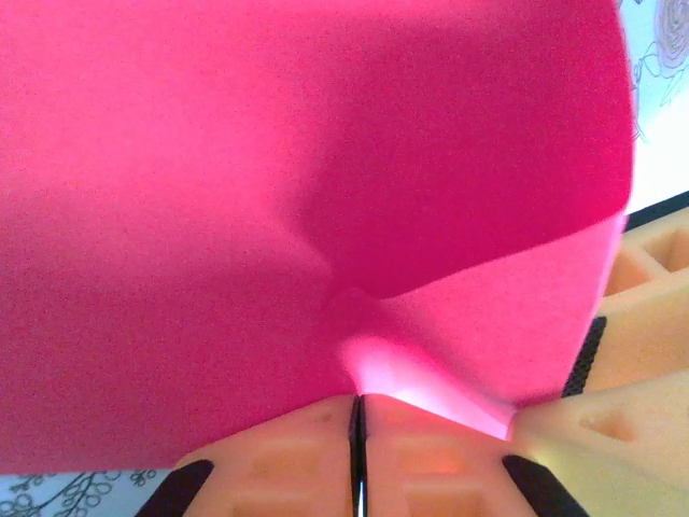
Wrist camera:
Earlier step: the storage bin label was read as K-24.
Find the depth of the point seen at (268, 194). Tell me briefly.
Somewhere near 70 millimeters.

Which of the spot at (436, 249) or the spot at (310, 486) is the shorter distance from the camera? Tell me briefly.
Should be the spot at (310, 486).

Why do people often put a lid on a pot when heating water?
A lid keeps heat and steam in, so the water boils sooner.

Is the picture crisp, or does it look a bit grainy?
It looks a bit grainy and soft, with some very bright, washed-out patches.

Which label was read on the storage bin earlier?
K-24

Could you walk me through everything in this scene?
A bright pink-red, smooth sheet of material fills most of the view, with a bend and shadows near its middle. Pale orange gripper fingers with black parts come in from the bottom and meet at the sheet's lower edge. Bits of a white surface with dark line drawings of plant-like swirls show at the corners.

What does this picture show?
It shows a large pink-red sheet of material at the tips of pale orange gripper fingers, over a white surface with line-drawn patterns.

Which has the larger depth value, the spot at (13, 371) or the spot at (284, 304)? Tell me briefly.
the spot at (284, 304)

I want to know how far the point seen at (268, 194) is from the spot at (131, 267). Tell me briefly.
Somewhere around 24 millimeters.

